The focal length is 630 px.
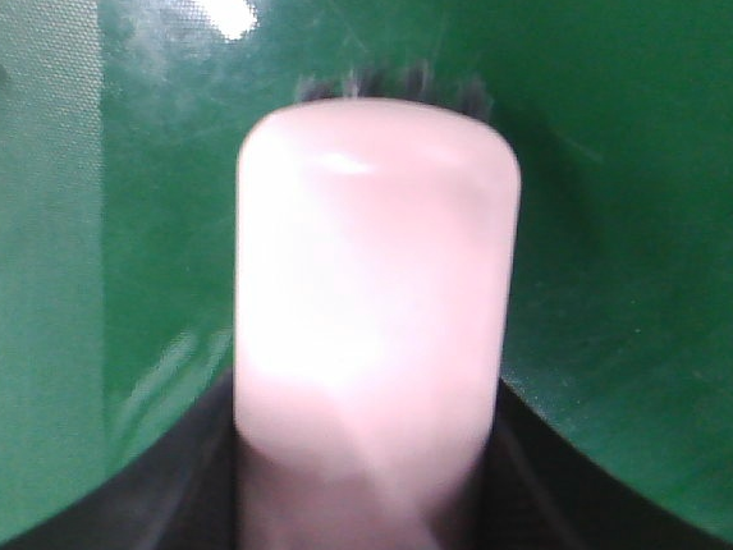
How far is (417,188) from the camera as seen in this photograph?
0.09 meters

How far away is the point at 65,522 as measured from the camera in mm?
79

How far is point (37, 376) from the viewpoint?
0.21 m

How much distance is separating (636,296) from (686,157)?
0.04 metres

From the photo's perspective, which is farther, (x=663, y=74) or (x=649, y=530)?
(x=663, y=74)

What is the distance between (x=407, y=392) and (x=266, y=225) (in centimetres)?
3.3

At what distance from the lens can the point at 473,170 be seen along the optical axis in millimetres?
94

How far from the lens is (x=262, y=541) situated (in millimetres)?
98

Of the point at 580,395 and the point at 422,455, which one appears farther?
the point at 580,395

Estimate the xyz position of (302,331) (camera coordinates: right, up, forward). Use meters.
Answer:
(-0.010, -0.009, 0.096)

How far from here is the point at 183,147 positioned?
0.584 feet

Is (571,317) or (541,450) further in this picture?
(571,317)

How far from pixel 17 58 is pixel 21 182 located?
0.04 metres

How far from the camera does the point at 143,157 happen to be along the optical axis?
0.18 metres

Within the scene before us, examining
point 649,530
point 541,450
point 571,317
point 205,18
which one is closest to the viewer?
point 649,530

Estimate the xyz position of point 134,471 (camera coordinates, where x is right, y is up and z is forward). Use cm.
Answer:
(-3.1, -2.7, 8.7)

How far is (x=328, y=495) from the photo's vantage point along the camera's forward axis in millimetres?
76

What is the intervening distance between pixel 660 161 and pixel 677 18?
0.04 metres

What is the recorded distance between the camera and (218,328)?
20.1 centimetres

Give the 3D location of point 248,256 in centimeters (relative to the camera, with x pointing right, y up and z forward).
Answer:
(-1.9, 0.3, 10.1)

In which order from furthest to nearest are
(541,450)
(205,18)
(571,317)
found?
(571,317) > (205,18) > (541,450)

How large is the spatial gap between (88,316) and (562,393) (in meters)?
0.15
